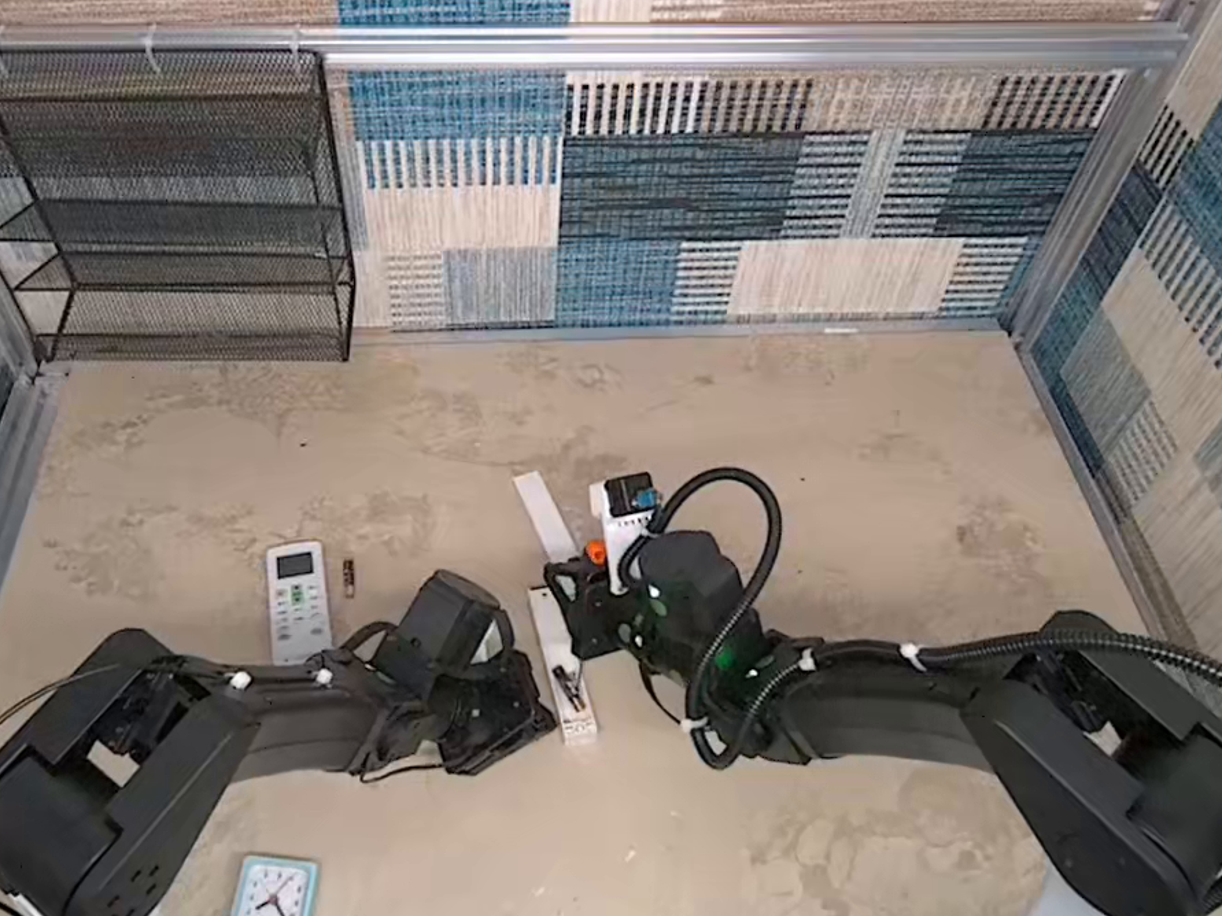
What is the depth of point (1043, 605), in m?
1.016
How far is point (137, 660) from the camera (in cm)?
52.0
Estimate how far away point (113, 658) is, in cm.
52.1
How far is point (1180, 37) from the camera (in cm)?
96.3
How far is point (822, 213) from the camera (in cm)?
117.4
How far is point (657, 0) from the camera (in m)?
0.970
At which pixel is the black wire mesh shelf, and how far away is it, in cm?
(137, 205), 112.9 cm
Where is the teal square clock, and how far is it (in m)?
(273, 896), 0.815 m
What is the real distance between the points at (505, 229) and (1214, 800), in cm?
86.3
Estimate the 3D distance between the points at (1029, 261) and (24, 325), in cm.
119.1
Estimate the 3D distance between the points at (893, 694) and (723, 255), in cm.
72.4
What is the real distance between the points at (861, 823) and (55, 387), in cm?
96.6
